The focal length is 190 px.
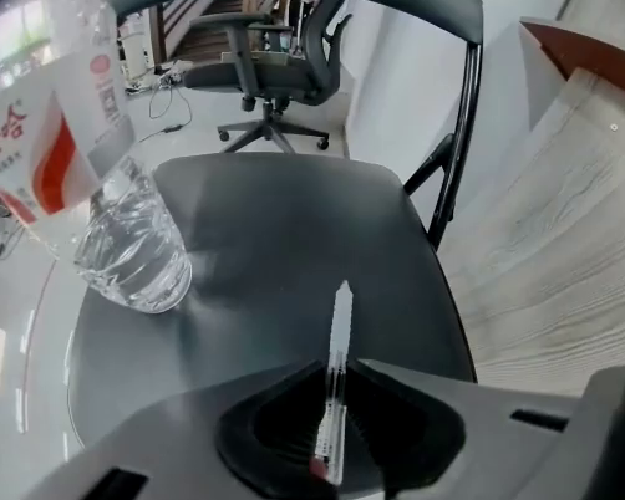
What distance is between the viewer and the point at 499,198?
220 mm

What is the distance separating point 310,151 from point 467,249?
0.98 meters

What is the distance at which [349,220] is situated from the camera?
199 millimetres

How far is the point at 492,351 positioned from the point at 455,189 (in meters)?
0.26

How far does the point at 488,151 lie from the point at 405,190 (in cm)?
19.0

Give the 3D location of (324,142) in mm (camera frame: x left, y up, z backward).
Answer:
(-58, 644, -1056)

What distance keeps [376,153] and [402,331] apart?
65.6cm

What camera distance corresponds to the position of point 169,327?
0.383 feet

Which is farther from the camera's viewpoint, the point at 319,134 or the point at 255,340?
the point at 319,134

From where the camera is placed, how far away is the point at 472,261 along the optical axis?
0.887 feet

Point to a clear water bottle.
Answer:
(127, 249)

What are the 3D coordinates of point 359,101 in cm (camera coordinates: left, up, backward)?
(-23.4, 84.0, -89.8)

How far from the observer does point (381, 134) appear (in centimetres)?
58.5

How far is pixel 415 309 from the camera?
144mm

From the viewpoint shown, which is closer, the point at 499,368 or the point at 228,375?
the point at 228,375

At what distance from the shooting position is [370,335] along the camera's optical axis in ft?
0.42

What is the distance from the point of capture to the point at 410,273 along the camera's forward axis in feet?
0.55

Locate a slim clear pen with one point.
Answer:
[339, 355]

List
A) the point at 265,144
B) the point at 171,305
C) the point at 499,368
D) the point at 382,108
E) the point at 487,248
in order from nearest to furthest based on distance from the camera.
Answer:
the point at 171,305, the point at 499,368, the point at 487,248, the point at 382,108, the point at 265,144
